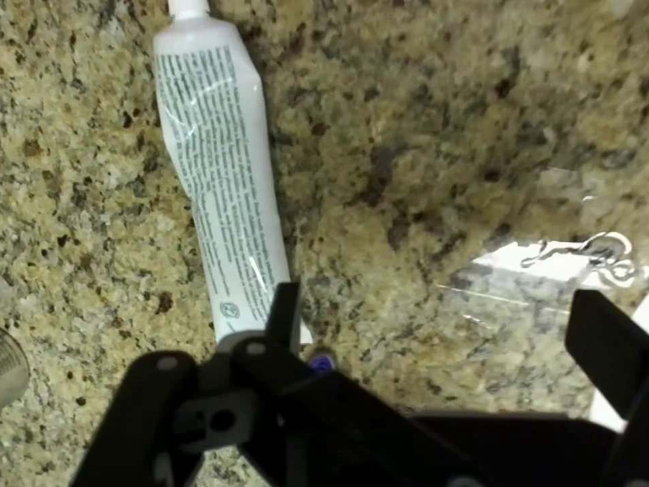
(1) Give me the depth of the white tube at column 226, row 176.
Solution: 222 mm
(2) What depth would a depth sensor at the camera report for the spot at column 403, row 365?
Solution: 244 mm
(3) If you measured from the camera, how much farther would the spot at column 118, row 370 be than the spot at column 575, row 49?
Solution: 101 mm
(4) Is the spot at column 101, row 80 less than 200 mm from the camera?
Solution: No
(5) From this vantage point, how far off is the spot at column 597, row 178?
Solution: 202 mm
(6) Can you tell if the spot at column 414, row 259 is closer to the camera than the spot at column 645, row 351?
Solution: No
